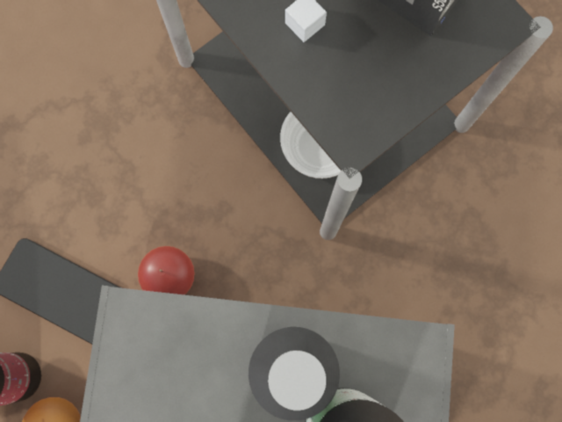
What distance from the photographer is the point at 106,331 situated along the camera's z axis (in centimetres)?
59.0

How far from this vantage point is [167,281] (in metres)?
0.81

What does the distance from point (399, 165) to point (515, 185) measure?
15.3 centimetres

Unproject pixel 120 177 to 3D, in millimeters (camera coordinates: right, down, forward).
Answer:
(-211, -44, 902)

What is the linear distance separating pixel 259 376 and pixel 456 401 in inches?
19.56

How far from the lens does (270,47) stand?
0.63m

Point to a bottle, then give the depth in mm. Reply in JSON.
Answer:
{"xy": [293, 374], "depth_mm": 358}

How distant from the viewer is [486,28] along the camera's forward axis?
2.077 ft

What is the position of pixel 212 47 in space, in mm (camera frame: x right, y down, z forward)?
(-92, -221, 930)

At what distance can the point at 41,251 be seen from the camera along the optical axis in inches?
34.45

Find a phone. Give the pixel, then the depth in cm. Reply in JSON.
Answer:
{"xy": [53, 287], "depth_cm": 86.6}

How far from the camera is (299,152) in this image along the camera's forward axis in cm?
89.7

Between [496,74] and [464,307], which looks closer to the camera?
[496,74]

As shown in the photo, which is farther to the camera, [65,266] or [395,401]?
[65,266]

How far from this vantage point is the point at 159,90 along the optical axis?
0.93 meters

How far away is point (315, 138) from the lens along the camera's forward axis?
61.3cm

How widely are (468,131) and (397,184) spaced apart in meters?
0.12

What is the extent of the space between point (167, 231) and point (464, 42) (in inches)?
17.56

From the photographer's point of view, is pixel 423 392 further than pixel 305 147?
No
